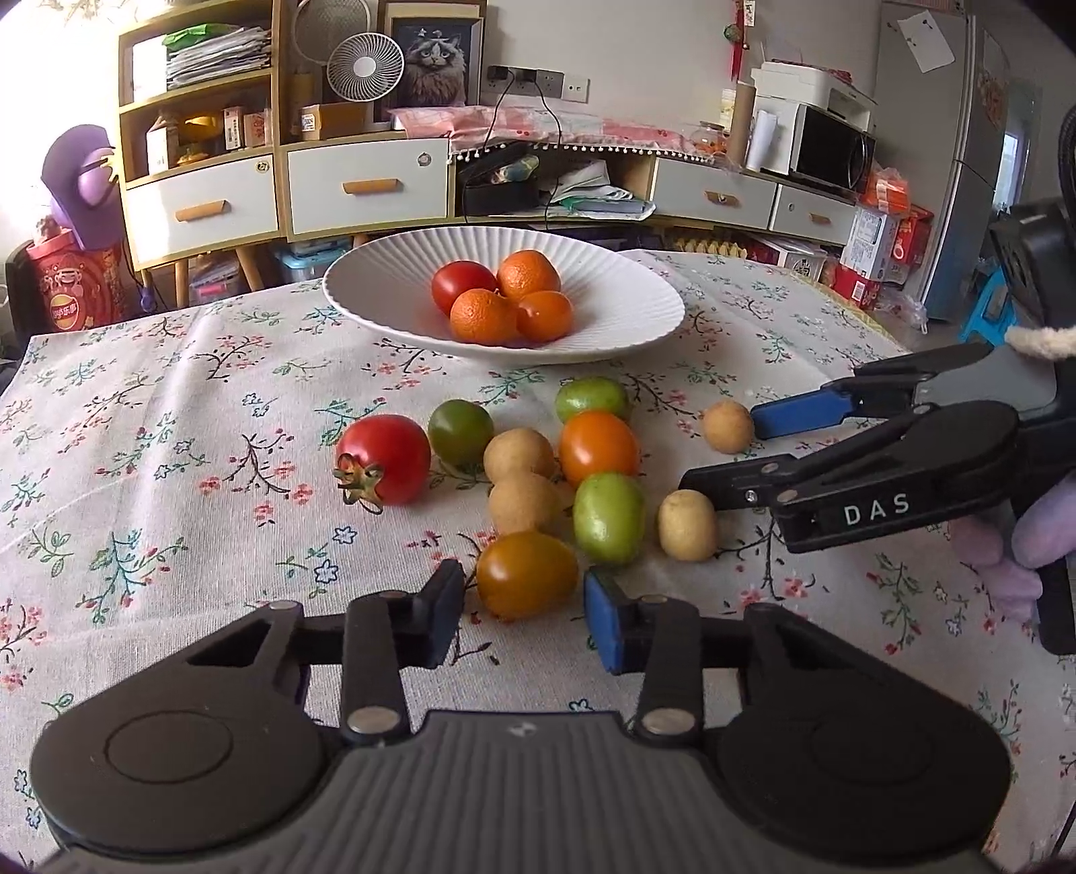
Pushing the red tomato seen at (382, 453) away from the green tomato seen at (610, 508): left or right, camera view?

Left

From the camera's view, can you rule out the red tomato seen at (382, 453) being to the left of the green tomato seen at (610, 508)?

No

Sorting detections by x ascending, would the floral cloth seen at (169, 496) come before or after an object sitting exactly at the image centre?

Before

